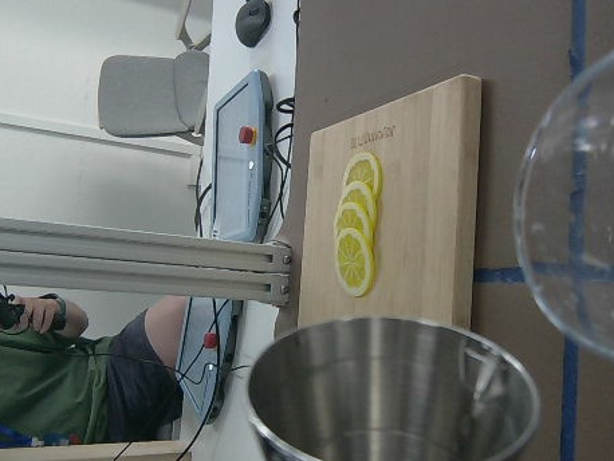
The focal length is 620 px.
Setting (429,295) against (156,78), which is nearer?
(429,295)

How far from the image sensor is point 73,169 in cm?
248.4

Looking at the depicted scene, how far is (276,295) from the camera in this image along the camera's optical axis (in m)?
0.680

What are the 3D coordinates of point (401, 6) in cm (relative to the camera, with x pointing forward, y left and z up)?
(55.3, -8.4, 19.9)

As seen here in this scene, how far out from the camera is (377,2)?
1.943 ft

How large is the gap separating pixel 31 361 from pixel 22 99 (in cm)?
124.4

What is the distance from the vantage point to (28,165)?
7.908 feet

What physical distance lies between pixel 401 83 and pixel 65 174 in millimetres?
2185

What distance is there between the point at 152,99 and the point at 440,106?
1.786m

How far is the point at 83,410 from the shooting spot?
1539 millimetres

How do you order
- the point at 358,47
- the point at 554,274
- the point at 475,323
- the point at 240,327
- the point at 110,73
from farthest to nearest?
the point at 110,73 > the point at 240,327 > the point at 358,47 > the point at 475,323 > the point at 554,274

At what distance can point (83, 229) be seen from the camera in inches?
23.36

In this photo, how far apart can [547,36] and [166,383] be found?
1.351 m

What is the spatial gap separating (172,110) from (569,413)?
1.907 metres

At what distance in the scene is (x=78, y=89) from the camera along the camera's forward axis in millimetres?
2520

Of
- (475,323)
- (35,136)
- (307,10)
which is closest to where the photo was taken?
(475,323)

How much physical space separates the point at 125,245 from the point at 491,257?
0.356 metres

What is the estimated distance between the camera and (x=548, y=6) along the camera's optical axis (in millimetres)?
399

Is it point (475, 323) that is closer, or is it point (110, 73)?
point (475, 323)

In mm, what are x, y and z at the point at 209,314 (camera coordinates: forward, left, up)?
(1157, 180, -155)

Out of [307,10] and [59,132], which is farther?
[59,132]

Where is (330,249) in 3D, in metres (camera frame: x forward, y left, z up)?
(0.589, -0.022, -0.018)

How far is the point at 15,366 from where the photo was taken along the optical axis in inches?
61.36
